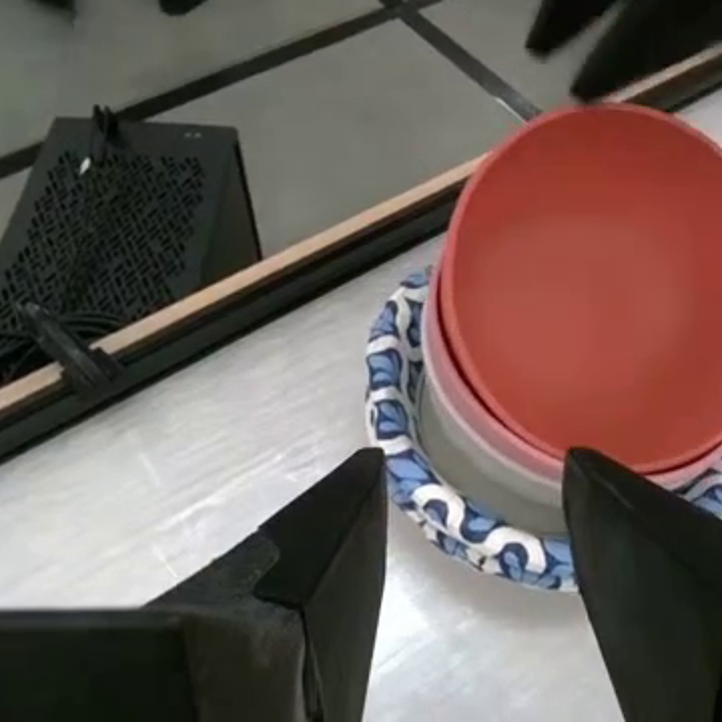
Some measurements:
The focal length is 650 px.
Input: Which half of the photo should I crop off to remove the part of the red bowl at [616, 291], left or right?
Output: Right
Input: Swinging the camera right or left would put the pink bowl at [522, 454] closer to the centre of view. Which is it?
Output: Right
